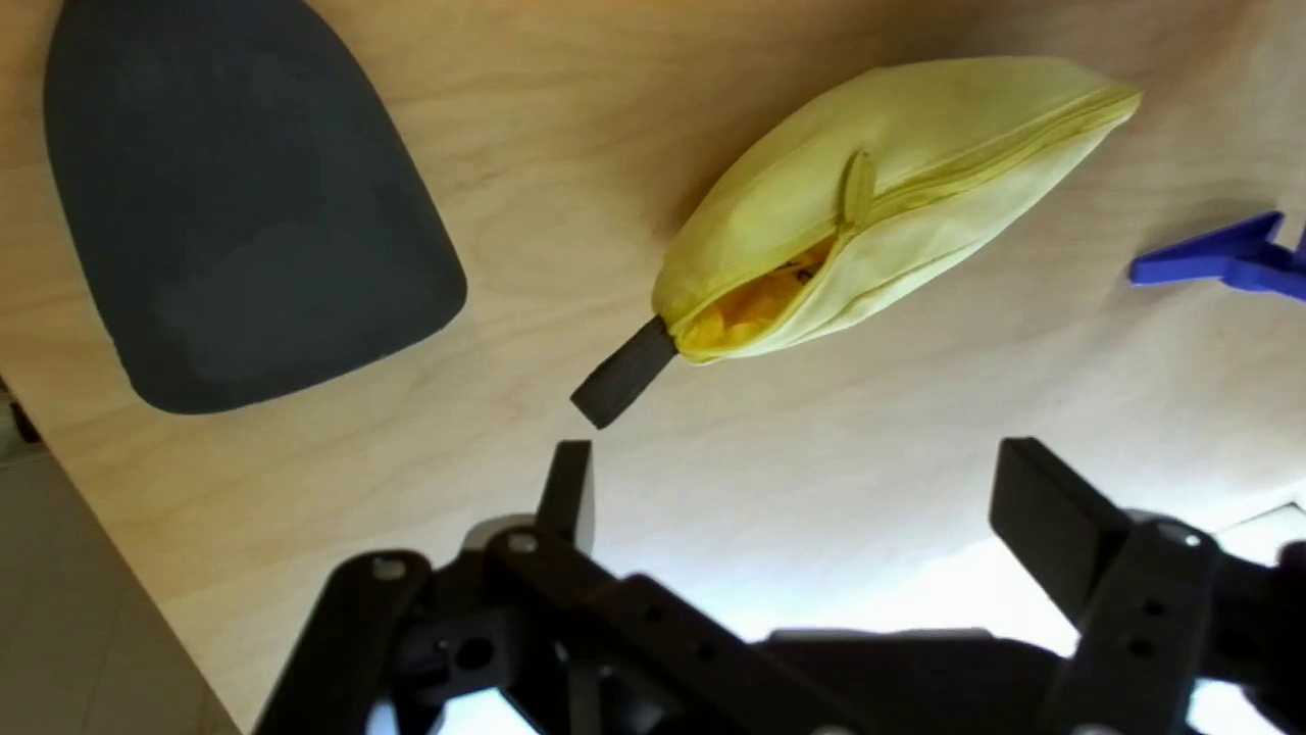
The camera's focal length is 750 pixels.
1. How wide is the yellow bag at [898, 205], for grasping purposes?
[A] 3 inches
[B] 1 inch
A
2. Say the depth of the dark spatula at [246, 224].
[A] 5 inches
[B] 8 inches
B
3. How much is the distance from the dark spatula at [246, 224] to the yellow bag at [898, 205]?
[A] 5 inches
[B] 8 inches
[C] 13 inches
B
